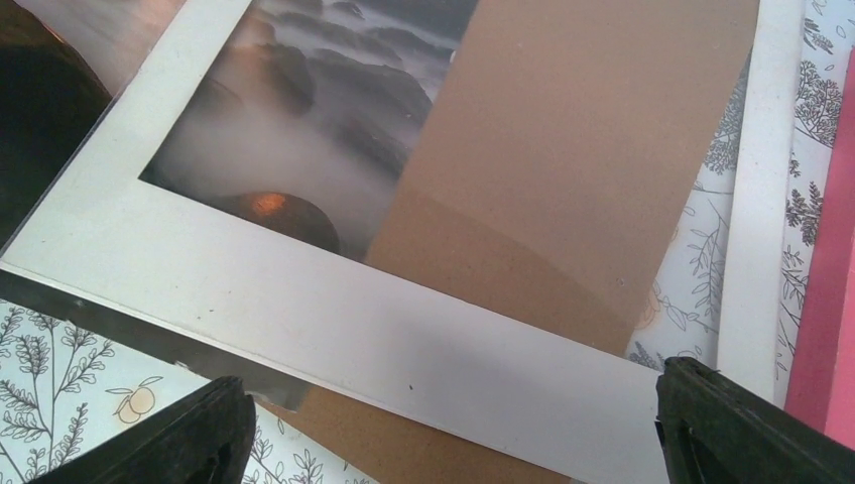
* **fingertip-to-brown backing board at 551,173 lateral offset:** 52 mm right.
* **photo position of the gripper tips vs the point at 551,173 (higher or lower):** Lower.
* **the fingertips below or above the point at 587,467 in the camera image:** Above.
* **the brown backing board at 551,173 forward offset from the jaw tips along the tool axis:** 127 mm.
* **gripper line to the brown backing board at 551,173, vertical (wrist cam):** 15 mm up.
